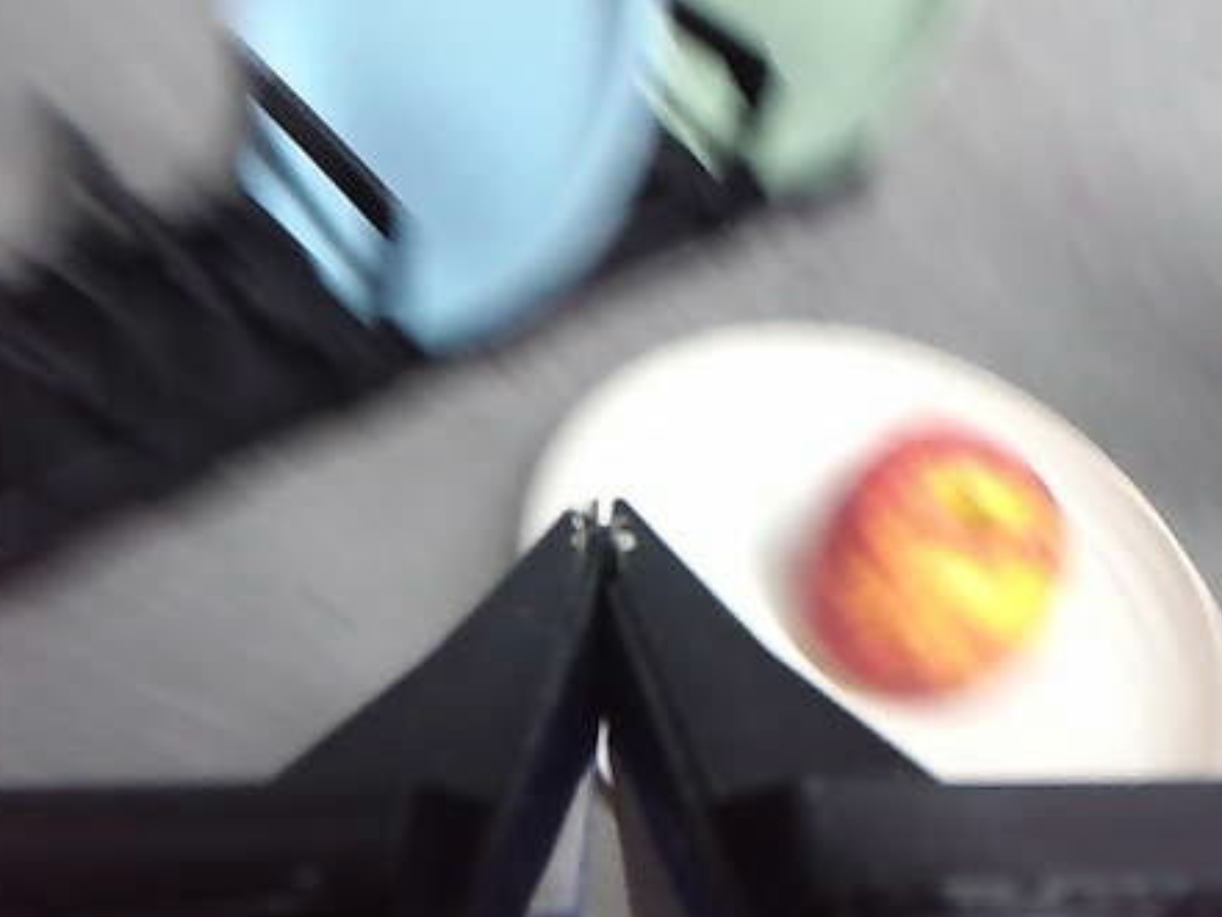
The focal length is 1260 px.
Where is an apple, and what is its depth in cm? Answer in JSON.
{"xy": [940, 561], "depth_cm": 33.0}
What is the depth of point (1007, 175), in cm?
58.9
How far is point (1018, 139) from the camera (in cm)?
61.1
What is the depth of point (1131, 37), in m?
0.696
